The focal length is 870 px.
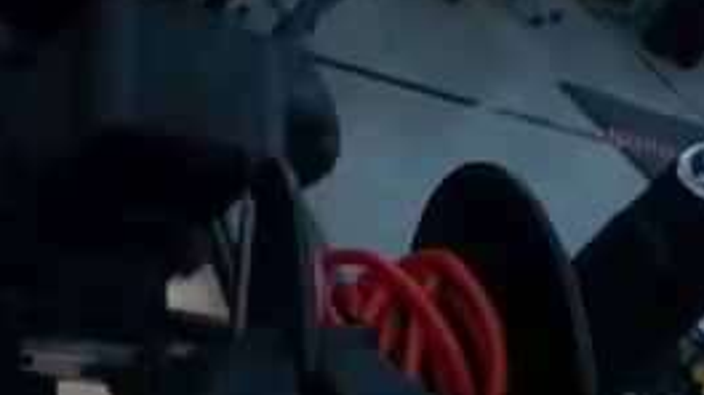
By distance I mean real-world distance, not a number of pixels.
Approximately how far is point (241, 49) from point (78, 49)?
35 millimetres

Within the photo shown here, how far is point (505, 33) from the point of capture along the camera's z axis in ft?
15.896

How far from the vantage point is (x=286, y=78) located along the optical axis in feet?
0.644

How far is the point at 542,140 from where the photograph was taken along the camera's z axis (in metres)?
3.864

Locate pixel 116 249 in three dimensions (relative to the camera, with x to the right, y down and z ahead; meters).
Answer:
(-0.057, 0.013, 0.203)

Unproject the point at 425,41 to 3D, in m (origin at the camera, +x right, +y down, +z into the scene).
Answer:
(0.313, -0.716, 4.111)

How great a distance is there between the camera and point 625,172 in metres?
4.070

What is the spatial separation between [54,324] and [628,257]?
0.824 metres

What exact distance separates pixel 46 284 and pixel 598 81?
4988 millimetres

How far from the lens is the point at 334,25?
3.697 meters

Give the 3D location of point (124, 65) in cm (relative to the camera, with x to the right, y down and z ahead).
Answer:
(-4.7, -2.7, 17.2)

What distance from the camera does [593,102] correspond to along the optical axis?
460.0 cm

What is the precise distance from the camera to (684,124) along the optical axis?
5.080 metres

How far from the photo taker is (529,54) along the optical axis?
4.732 meters

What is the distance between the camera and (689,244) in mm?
903

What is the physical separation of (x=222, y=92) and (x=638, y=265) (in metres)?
0.822
